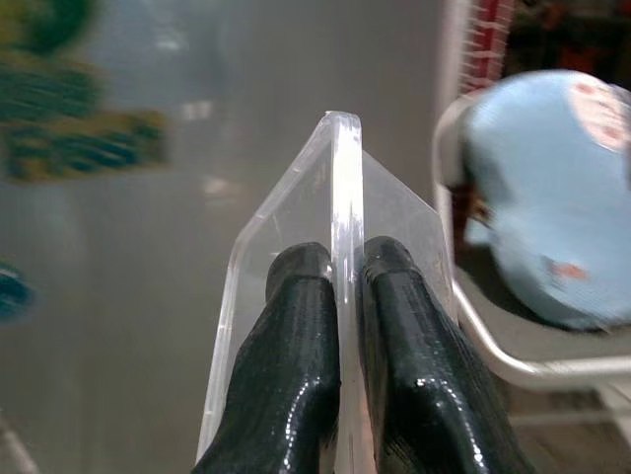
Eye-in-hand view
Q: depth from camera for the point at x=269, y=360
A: 6.1 cm
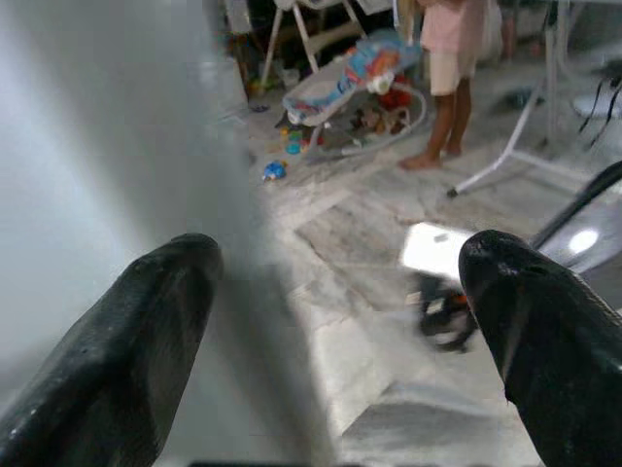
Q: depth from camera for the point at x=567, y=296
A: 6.8 cm
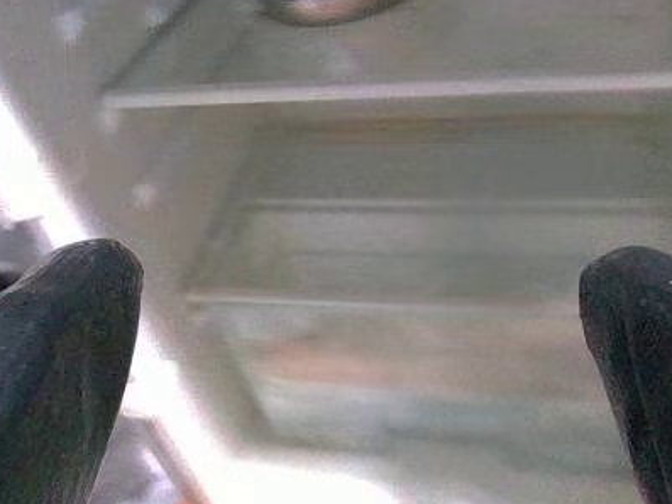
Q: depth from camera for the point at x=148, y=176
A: 44.3 cm
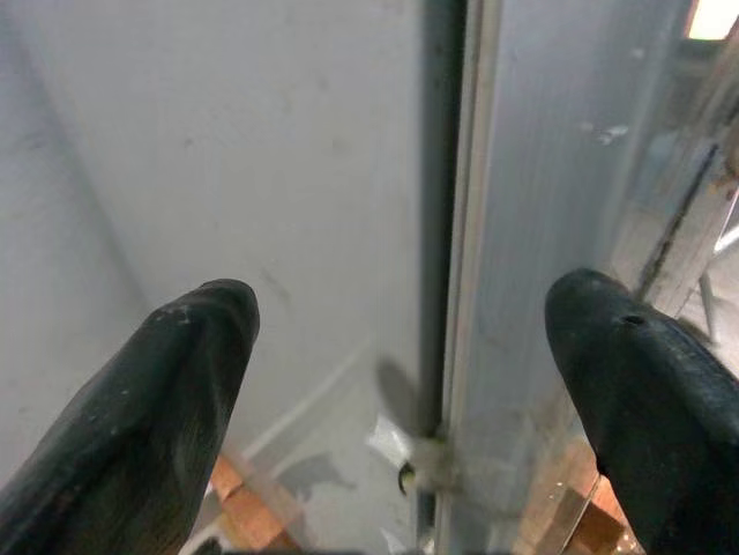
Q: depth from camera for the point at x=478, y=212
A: 13.0 cm
